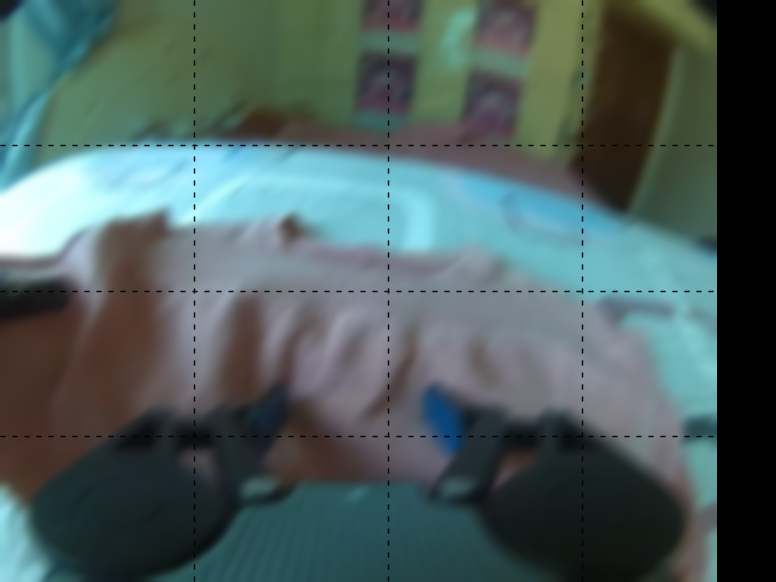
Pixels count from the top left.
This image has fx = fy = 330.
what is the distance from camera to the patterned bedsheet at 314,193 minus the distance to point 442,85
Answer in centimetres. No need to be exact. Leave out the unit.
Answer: -149
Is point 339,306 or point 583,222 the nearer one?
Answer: point 339,306
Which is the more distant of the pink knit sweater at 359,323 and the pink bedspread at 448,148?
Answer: pink bedspread
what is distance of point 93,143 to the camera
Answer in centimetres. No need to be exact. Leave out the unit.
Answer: 77
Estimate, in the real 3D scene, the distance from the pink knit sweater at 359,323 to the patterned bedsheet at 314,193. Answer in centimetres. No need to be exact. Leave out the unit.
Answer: 22
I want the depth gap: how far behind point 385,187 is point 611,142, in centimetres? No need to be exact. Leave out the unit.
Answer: 169
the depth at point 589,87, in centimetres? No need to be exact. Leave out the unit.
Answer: 177
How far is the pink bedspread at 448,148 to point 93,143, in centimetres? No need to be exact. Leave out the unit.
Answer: 146
